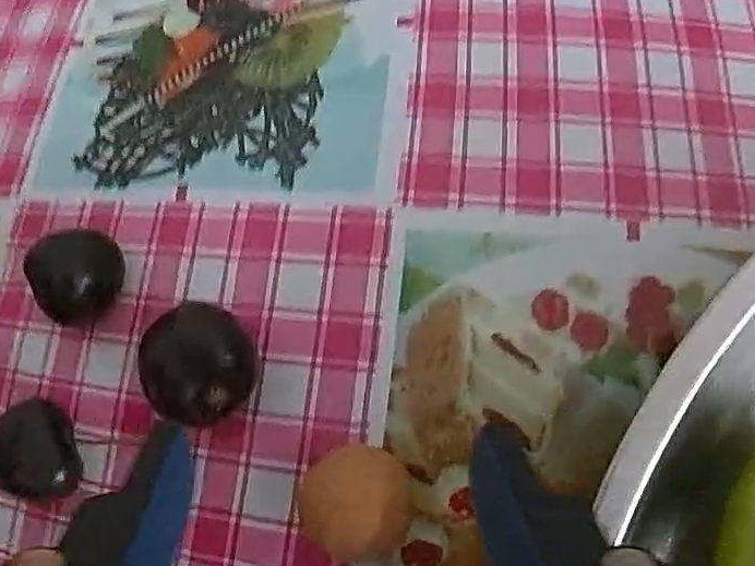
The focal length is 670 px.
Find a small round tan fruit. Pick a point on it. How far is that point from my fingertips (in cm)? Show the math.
Where the fingertips would meet: pixel (331, 450), depth ≈ 12.9 cm
Small round tan fruit: pixel (354, 500), depth ≈ 12.9 cm
Forward = object depth - fingertip depth = 12.9 - 12.9 = 0.0 cm
Right of the fingertips ≈ 0.5 cm
Down from the fingertips ≈ 1.0 cm
Straight-line distance = √(forward² + right² + down²) = √(0.0² + 0.5² + 1.0²) = 1.1 cm
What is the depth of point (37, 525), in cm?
16.2
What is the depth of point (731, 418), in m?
0.124
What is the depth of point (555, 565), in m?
0.077
